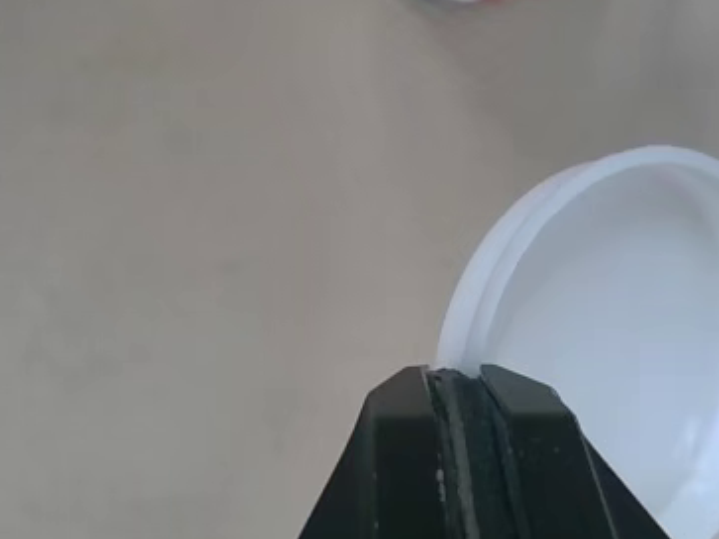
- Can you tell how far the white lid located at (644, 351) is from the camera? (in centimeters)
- 13.5 centimeters.
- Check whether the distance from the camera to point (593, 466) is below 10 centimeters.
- Yes.
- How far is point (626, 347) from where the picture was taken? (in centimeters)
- 13.3 centimeters.
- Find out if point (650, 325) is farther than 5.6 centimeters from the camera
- Yes.
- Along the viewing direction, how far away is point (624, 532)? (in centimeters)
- 6.3 centimeters.
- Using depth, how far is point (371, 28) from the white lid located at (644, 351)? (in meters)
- 0.103 meters.
